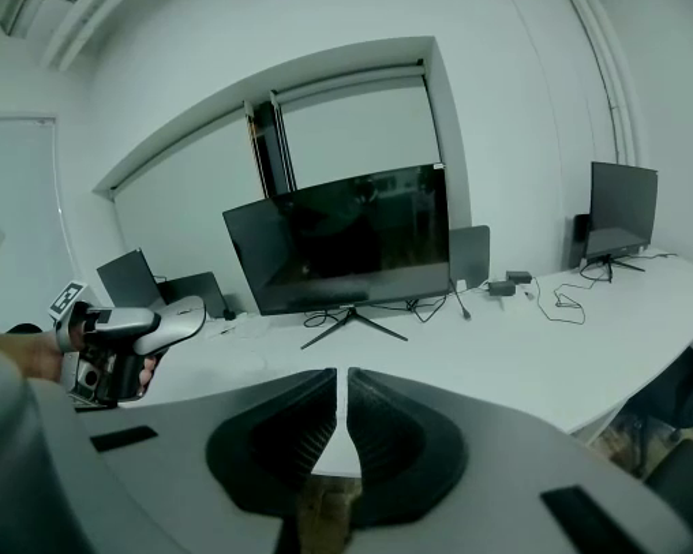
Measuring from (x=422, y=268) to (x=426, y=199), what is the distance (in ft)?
0.571

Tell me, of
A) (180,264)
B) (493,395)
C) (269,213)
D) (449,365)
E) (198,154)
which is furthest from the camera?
(180,264)

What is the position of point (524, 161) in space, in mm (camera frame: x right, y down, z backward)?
(677, -434, -576)

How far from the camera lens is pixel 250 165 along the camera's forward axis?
0.821 meters

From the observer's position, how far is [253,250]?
556 millimetres

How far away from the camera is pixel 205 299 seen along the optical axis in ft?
2.863

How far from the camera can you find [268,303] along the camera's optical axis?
0.630 metres

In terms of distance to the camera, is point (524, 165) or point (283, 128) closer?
point (524, 165)

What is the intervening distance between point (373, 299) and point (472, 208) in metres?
0.499

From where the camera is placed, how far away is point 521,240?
2.226 feet

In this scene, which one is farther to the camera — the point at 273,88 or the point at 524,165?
the point at 273,88

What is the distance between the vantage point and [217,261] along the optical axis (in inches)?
39.27

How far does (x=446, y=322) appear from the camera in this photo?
58.4 centimetres

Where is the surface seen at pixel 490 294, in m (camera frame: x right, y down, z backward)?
(0.475, 0.058, -0.603)

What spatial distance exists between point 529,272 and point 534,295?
209 millimetres

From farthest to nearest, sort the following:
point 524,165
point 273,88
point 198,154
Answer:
point 198,154 → point 273,88 → point 524,165

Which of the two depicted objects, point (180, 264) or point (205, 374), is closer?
point (205, 374)

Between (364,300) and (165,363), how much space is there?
0.811 metres

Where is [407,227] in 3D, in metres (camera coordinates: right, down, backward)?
(0.147, -0.121, -0.482)

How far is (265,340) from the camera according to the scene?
0.682m

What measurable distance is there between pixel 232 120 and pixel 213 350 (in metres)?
1.010

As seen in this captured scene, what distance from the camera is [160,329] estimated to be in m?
0.174

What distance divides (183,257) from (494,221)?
155.3 cm
